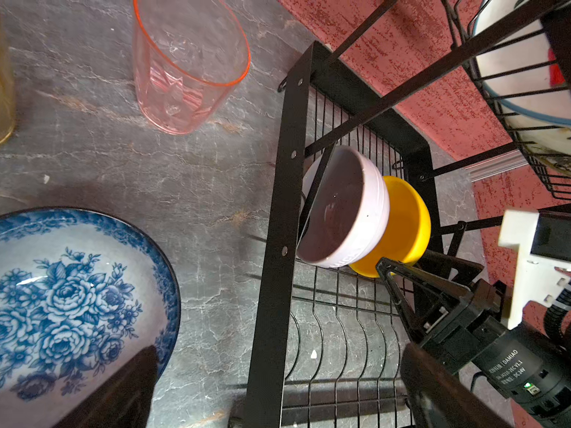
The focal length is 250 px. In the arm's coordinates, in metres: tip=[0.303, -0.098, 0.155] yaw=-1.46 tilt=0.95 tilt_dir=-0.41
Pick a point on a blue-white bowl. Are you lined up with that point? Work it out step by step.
Blue-white bowl: at (56, 290)
Where the gripper would land if lowered vertically: (177, 331)
Gap right in the image ≈ -0.083 m
Gap up in the image ≈ 0.029 m
Image right, in the arm's axes = (cos(yaw), sin(yaw)) = (cos(-1.46), sin(-1.46)) = (0.111, -0.994)
Image up, in the arm's axes = (-sin(yaw), cos(yaw)) = (0.994, 0.111)
Move = gap right × image right + gap up × image up = -0.083 × (0.111, -0.994) + 0.029 × (0.994, 0.111) = (0.020, 0.086) m
Goal = tip + move = (0.303, -0.098) + (0.020, 0.086) = (0.323, -0.012) m
Distance to move = √(0.020² + 0.086²) = 0.088 m
Lined up (within 0.02 m)? 0.088 ≥ 0.02, so no
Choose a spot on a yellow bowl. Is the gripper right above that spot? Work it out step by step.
Yellow bowl: at (403, 244)
Where the gripper would land if lowered vertically: (177, 331)
Gap right in the image ≈ 0.184 m
Gap up in the image ≈ 0.072 m
Image right, in the arm's axes = (cos(yaw), sin(yaw)) = (cos(-1.46), sin(-1.46)) = (0.111, -0.994)
Image up, in the arm's axes = (-sin(yaw), cos(yaw)) = (0.994, 0.111)
Move = gap right × image right + gap up × image up = 0.184 × (0.111, -0.994) + 0.072 × (0.994, 0.111) = (0.092, -0.175) m
Goal = tip + move = (0.303, -0.098) + (0.092, -0.175) = (0.395, -0.273) m
Distance to move = √(0.092² + (-0.175)²) = 0.198 m
Lined up (within 0.02 m)? 0.198 ≥ 0.02, so no
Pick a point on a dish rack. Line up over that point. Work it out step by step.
Dish rack: at (324, 380)
Where the gripper would land if lowered vertically: (177, 331)
Gap right in the image ≈ 0.166 m
Gap up in the image ≈ -0.058 m
Image right, in the arm's axes = (cos(yaw), sin(yaw)) = (cos(-1.46), sin(-1.46)) = (0.111, -0.994)
Image up, in the arm's axes = (-sin(yaw), cos(yaw)) = (0.994, 0.111)
Move = gap right × image right + gap up × image up = 0.166 × (0.111, -0.994) + (-0.058) × (0.994, 0.111) = (-0.039, -0.171) m
Goal = tip + move = (0.303, -0.098) + (-0.039, -0.171) = (0.264, -0.269) m
Distance to move = √((-0.039)² + (-0.171)²) = 0.175 m
Lined up before moving (within 0.02 m)? 0.175 ≥ 0.02, so no
